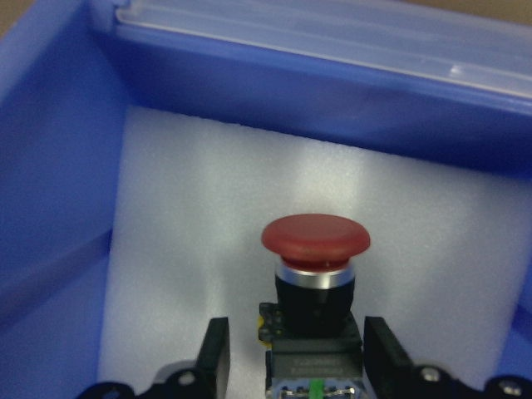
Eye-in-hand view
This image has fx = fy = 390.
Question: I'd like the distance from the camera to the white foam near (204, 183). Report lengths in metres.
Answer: about 0.160 m

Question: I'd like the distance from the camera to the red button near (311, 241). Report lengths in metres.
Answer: about 0.129 m

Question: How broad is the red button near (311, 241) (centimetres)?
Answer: about 3.8 cm

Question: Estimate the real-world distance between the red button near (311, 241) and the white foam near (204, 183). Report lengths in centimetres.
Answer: about 5.6 cm

